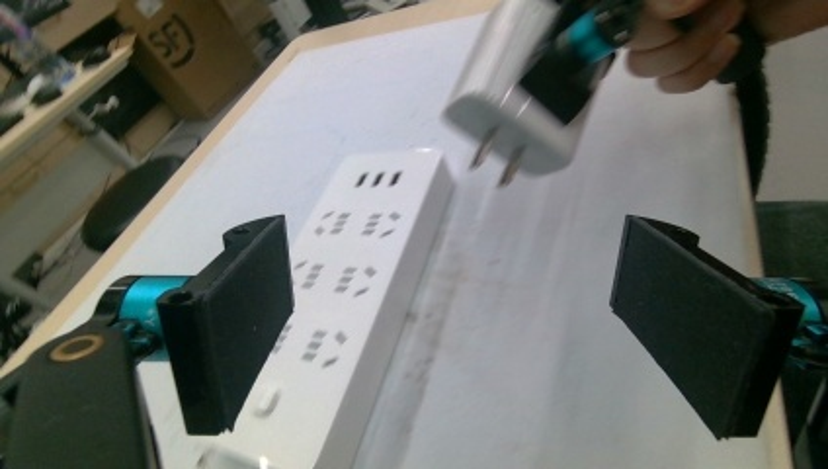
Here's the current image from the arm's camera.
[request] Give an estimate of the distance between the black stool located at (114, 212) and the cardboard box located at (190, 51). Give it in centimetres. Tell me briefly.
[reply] Close to 159.1 cm.
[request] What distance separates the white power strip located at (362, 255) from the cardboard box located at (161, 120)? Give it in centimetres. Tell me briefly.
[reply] Around 275.6 cm, point to point.
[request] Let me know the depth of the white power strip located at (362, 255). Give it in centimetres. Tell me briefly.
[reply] Looks like 25.8 cm.
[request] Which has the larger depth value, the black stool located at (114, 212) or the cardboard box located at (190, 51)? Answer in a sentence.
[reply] It would be the cardboard box.
